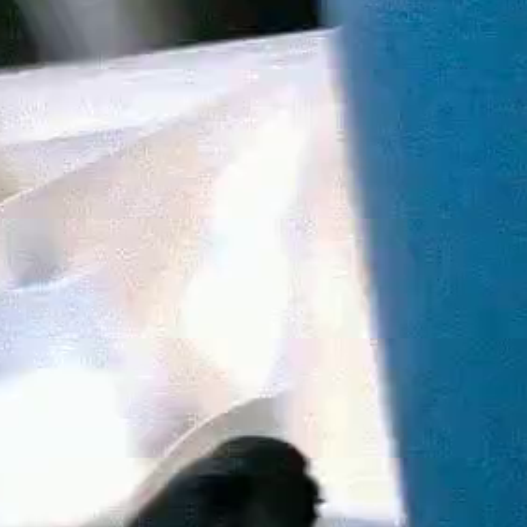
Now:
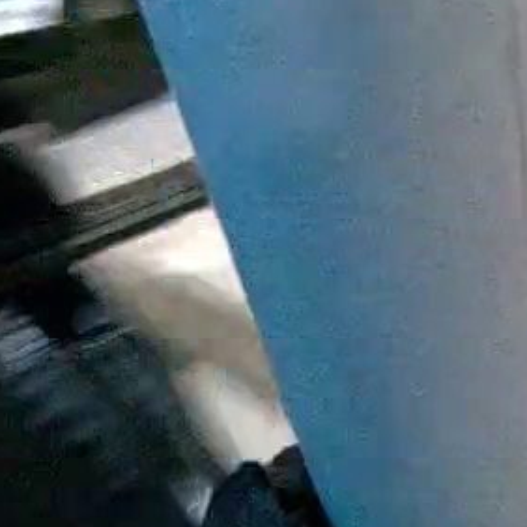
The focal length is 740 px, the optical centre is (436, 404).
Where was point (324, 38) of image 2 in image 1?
moved
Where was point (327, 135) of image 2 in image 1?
moved
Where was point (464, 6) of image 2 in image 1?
moved
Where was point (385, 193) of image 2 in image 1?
moved
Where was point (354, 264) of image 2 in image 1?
moved
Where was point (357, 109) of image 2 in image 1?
moved
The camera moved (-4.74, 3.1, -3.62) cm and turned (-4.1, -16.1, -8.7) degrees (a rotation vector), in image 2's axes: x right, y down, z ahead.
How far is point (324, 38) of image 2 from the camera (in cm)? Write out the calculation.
In image 1: it moved, so can't triangulate
Depth by eye ~ 4.9 cm
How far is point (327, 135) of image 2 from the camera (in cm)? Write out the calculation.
In image 1: it moved, so can't triangulate
Depth by eye ~ 5.3 cm
